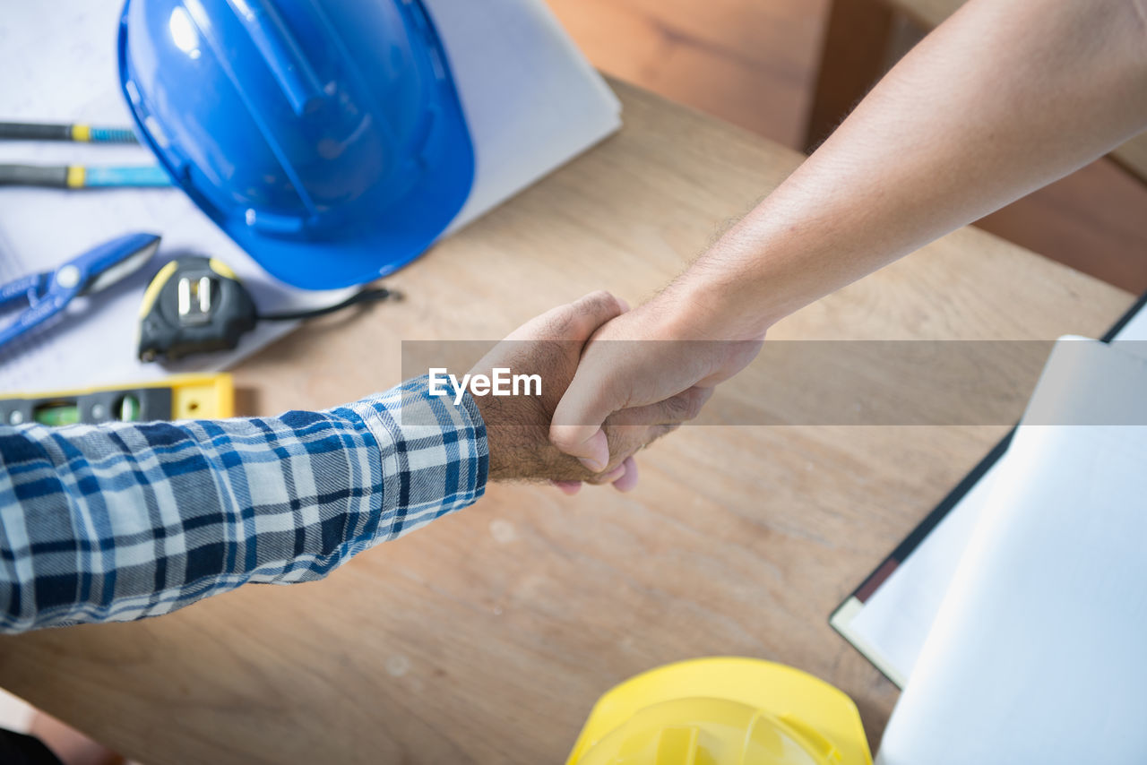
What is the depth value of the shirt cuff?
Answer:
about 56.7 centimetres
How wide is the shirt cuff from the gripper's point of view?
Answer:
about 8.9 centimetres
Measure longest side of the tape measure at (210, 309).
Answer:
about 17.2 centimetres
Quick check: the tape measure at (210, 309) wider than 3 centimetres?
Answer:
yes
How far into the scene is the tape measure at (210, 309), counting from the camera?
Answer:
about 62.8 centimetres
